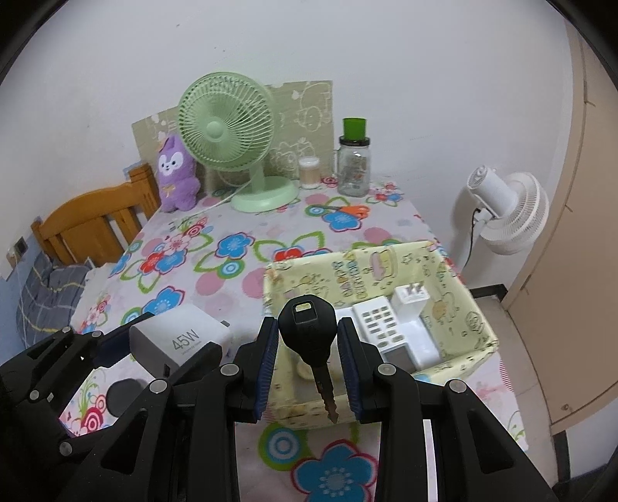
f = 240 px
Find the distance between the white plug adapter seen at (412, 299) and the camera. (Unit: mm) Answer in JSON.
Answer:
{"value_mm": 253}
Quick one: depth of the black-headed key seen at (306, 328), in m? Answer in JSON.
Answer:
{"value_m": 0.117}
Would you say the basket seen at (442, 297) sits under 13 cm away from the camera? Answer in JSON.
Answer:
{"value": false}
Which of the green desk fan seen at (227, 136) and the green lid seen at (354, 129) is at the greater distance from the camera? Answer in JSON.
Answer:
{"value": "green lid"}
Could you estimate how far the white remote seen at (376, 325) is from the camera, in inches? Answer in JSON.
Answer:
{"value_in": 10.2}
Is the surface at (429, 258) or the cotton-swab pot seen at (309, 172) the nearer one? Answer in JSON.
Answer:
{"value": "surface at (429, 258)"}
